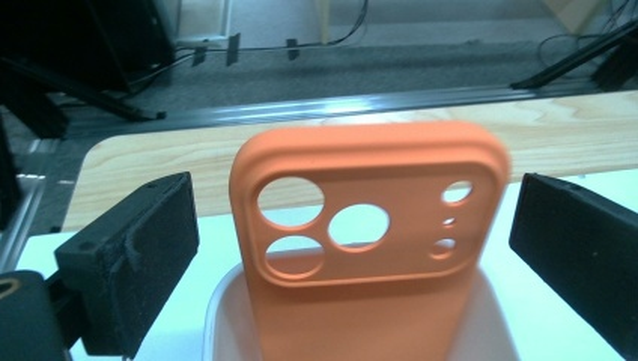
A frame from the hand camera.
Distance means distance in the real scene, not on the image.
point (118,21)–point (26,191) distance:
639 mm.
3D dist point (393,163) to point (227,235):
176 mm.
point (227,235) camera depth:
229 mm.
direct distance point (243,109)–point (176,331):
1144 mm.
